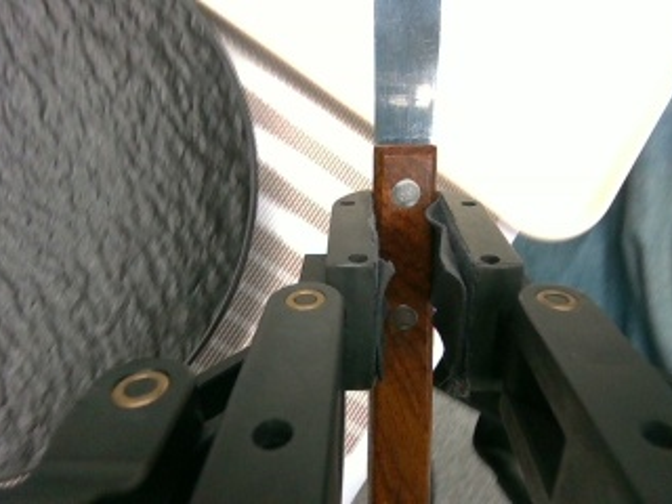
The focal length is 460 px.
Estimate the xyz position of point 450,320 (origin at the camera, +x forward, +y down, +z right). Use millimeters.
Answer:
(86, 13, 22)

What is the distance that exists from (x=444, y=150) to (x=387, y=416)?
0.134 meters

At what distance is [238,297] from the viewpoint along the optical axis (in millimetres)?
192

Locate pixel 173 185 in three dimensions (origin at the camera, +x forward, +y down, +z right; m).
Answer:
(0.179, -0.025, -0.062)

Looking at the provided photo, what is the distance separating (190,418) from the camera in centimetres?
6.2

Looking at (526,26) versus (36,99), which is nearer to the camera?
(36,99)

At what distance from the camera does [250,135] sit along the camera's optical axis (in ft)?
0.566

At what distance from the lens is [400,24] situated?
89 millimetres

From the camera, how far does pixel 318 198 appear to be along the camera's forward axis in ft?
0.648

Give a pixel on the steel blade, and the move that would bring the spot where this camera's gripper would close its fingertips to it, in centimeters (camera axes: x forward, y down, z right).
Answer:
(406,72), offset (-1.4, -3.2, 0.1)

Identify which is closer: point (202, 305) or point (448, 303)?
point (448, 303)

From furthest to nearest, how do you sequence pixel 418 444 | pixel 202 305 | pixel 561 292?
1. pixel 202 305
2. pixel 418 444
3. pixel 561 292

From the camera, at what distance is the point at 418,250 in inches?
4.04

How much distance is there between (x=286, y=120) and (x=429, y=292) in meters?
0.123

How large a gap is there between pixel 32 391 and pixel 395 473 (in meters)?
0.135

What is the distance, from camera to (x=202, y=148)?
17.7cm

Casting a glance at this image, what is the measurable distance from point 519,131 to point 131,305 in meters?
0.181

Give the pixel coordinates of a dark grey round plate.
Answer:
[61,234]

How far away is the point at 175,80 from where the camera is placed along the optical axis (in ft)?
0.582
